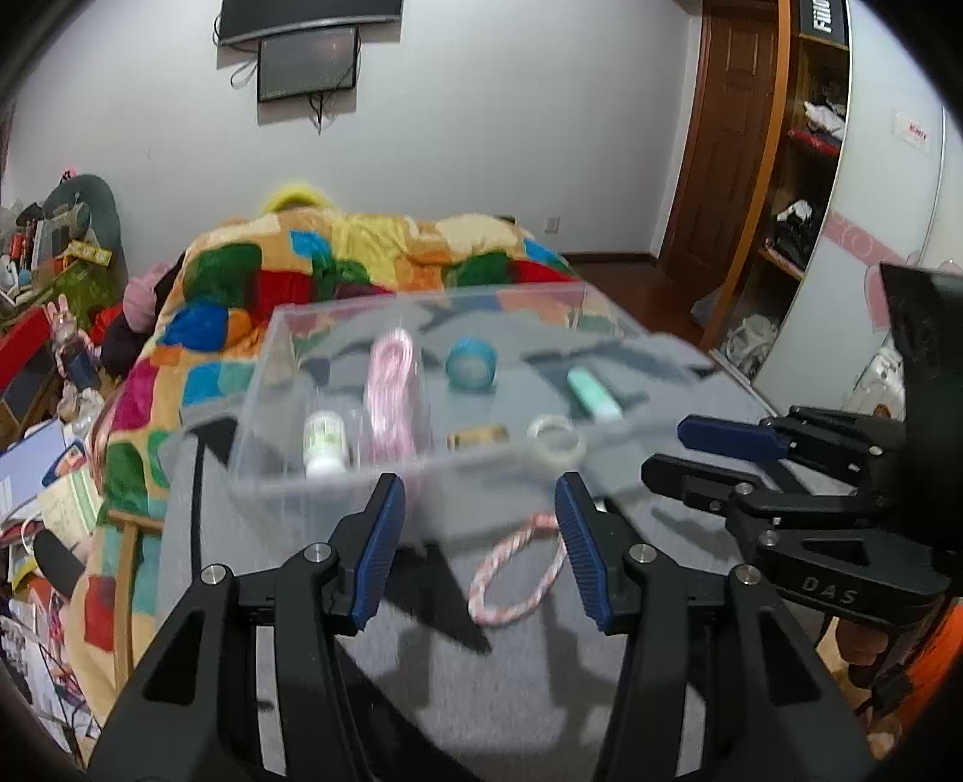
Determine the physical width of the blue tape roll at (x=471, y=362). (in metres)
0.040
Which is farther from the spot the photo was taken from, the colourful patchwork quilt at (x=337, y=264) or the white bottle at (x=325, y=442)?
colourful patchwork quilt
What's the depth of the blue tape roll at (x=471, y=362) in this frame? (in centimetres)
27.6
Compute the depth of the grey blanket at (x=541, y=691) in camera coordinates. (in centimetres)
12.6
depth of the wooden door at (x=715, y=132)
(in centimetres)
141.1
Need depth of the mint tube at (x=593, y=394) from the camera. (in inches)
11.0
